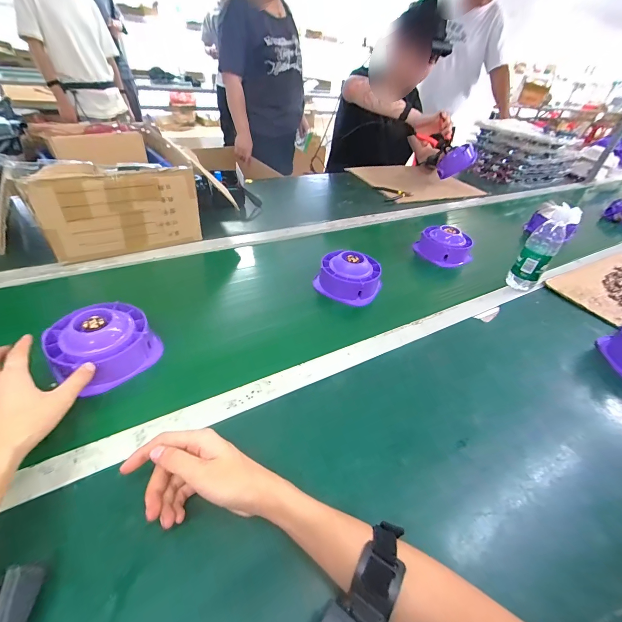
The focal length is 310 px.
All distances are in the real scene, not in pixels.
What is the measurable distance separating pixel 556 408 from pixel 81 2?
2.552 metres

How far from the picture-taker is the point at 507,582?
30.0 cm

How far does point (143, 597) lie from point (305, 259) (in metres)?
1.338

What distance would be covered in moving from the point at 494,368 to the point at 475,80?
1976 mm

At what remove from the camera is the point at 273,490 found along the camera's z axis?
0.977ft

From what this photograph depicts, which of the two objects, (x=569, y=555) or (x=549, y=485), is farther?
(x=549, y=485)

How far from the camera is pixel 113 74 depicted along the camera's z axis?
1804 mm

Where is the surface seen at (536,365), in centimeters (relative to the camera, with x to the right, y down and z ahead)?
(39.8, 9.7, 54.1)

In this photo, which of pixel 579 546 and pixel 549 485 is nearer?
pixel 579 546

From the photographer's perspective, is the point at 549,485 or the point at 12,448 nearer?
the point at 12,448

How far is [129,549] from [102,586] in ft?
0.095

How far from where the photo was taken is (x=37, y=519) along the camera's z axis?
31.0cm

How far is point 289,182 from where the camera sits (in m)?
1.341

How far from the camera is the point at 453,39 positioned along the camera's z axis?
1651mm

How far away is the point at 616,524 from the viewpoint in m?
0.347

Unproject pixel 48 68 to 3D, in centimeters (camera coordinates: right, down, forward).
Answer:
(-134.4, -124.4, 157.3)

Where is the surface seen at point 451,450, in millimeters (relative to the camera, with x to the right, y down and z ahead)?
(182, 181, 399)

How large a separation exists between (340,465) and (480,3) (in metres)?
2.270

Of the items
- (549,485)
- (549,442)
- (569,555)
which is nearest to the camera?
(569,555)

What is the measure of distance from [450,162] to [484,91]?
3.482 feet

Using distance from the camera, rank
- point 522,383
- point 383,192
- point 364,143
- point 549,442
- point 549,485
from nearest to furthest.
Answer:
1. point 549,485
2. point 549,442
3. point 522,383
4. point 383,192
5. point 364,143

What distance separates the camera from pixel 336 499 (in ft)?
1.095

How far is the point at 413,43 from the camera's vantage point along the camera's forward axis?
1212 mm
